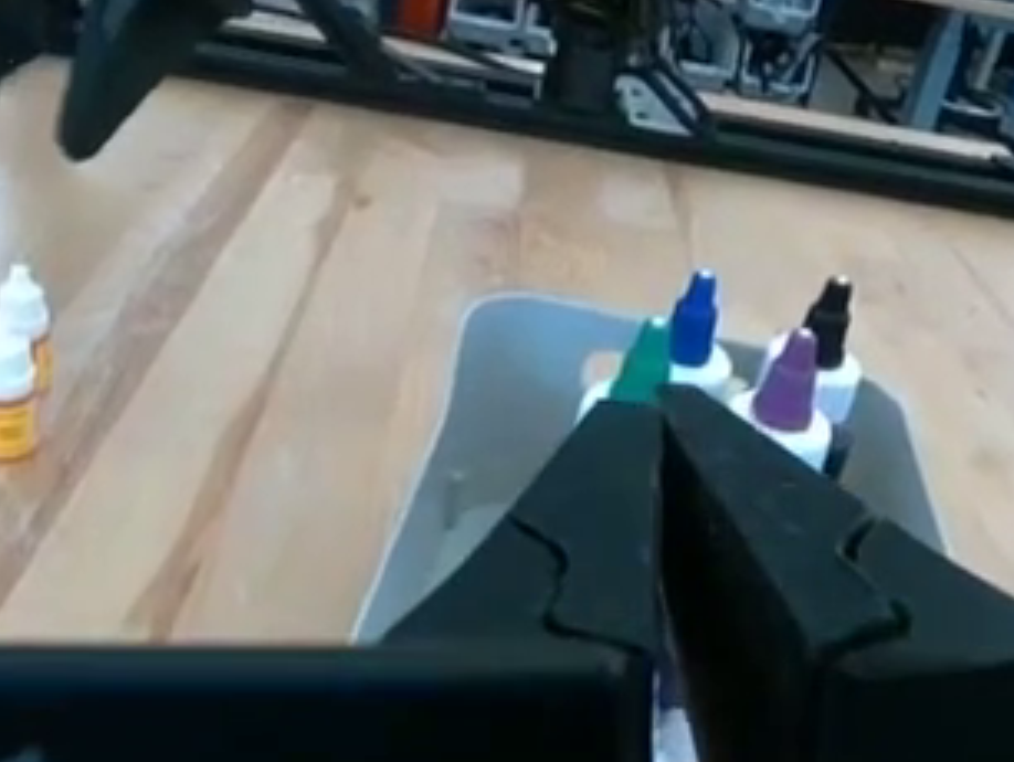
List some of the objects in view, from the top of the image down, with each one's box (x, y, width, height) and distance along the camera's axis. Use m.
1. bottle with black cap: [759, 275, 106, 152], 0.301 m
2. gray plastic bin: [355, 295, 586, 344], 0.353 m
3. bottle with purple cap: [732, 328, 100, 146], 0.284 m

